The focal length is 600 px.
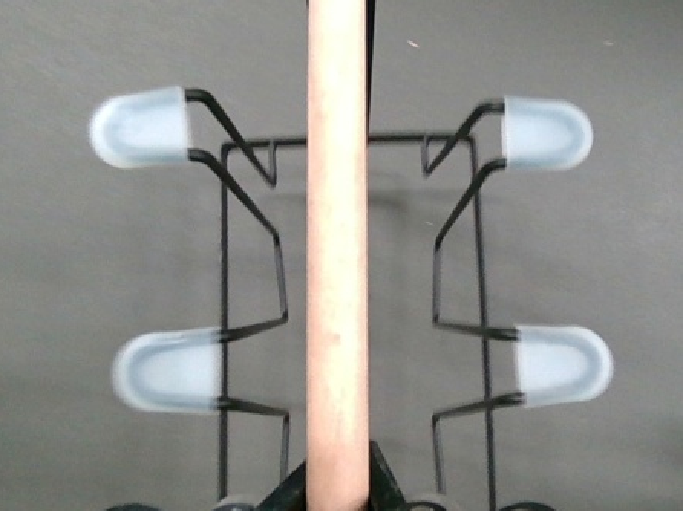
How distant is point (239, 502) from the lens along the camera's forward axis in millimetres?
127

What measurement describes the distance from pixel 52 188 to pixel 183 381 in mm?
282

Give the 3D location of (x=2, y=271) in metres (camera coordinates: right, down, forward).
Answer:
(-0.203, 0.010, 0.370)

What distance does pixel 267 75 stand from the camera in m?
0.377

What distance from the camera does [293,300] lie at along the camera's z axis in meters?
0.371

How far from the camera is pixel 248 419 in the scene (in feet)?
1.204

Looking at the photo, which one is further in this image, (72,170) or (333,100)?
(72,170)

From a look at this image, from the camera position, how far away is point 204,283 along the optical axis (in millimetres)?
371

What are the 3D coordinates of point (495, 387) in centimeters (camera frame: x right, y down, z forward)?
(9.8, 8.4, 36.8)

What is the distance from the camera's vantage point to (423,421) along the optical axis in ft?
1.204

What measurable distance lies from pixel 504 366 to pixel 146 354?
0.279 m

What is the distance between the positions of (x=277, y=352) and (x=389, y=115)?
0.164 metres

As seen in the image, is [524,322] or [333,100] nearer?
[333,100]

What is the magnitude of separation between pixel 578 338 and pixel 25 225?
1.110 ft

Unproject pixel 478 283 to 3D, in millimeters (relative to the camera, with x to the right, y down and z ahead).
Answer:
(87, 18, 372)

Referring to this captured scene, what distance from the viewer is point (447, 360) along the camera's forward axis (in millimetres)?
369

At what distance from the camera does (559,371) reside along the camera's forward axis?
0.144 metres

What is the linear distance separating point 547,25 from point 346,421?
0.338m

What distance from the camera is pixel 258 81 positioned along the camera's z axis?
37.7 centimetres

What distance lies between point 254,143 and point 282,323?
0.369ft

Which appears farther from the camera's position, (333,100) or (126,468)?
(126,468)
